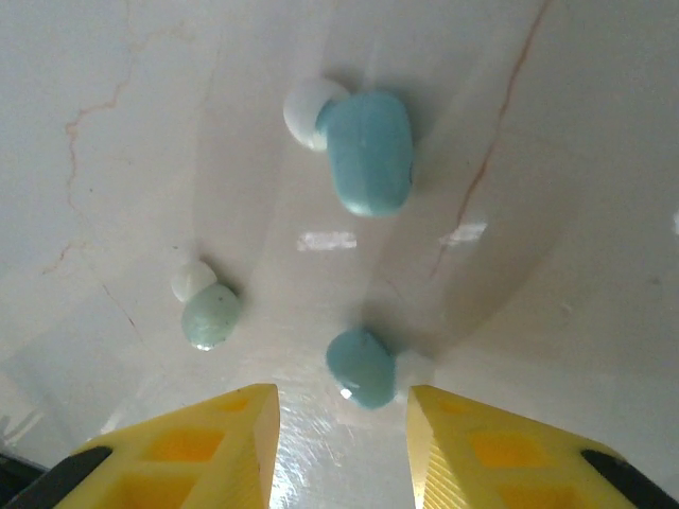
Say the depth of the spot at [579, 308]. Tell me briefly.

0.081 metres, roughly.

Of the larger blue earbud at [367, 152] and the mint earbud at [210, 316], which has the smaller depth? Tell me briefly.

The closer one is the larger blue earbud.

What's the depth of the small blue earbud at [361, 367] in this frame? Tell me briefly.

Close to 0.103 metres.

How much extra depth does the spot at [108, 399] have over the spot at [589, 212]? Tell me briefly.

Roughly 0.147 metres.

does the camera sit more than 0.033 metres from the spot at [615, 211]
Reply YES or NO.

YES.

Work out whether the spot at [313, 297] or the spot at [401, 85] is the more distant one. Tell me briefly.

The spot at [313, 297], I'd say.

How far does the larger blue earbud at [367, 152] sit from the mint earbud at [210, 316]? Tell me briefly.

I get 0.070 metres.

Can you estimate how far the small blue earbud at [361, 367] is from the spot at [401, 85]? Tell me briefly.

My estimate is 0.066 metres.

